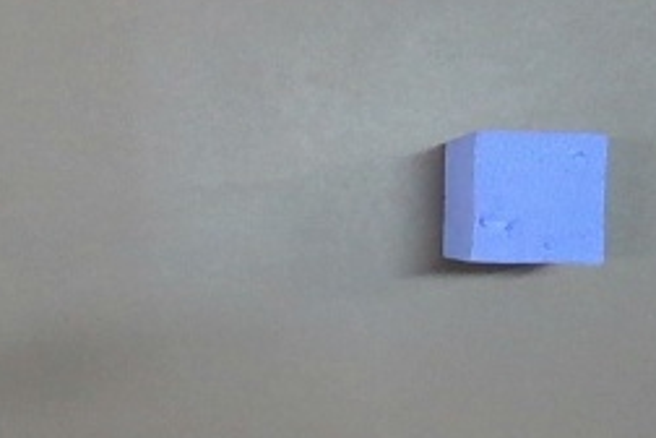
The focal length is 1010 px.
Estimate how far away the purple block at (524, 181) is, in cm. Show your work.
Actual size ≈ 5.7 cm
Edges: (523, 263), (526, 135)
Size in pixels = √((526 - 523)² + (263 - 135)²) = 128 px
Distance = focal length × actual size / size in pixels = 1010 × 5.7 / 128 = 45.0 cm
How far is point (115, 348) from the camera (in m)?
0.514
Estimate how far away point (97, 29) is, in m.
0.504
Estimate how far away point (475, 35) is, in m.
0.506
